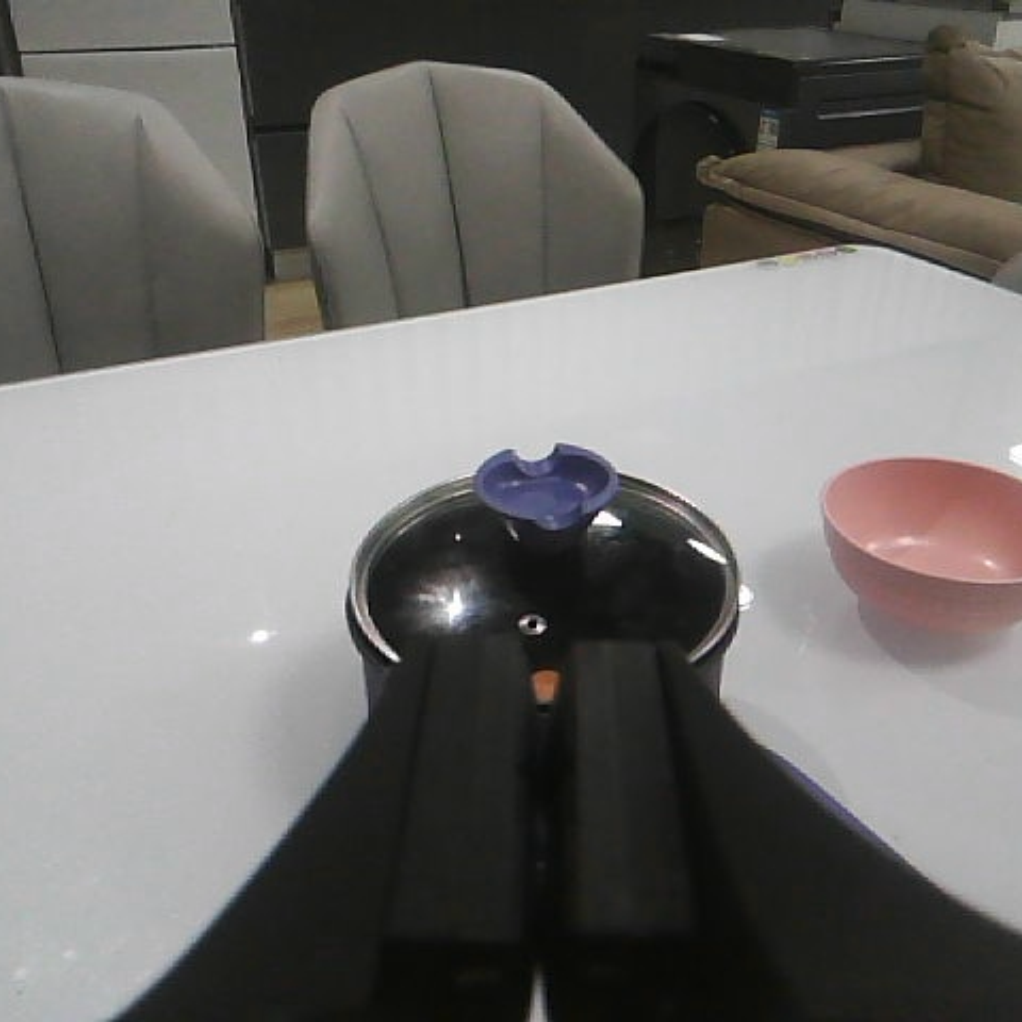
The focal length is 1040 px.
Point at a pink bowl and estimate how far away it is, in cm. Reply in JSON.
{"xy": [948, 544], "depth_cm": 60.7}
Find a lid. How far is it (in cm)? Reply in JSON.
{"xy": [448, 565], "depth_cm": 45.8}
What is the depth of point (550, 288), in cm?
144.0
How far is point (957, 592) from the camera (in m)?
0.51
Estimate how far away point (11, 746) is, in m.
0.49
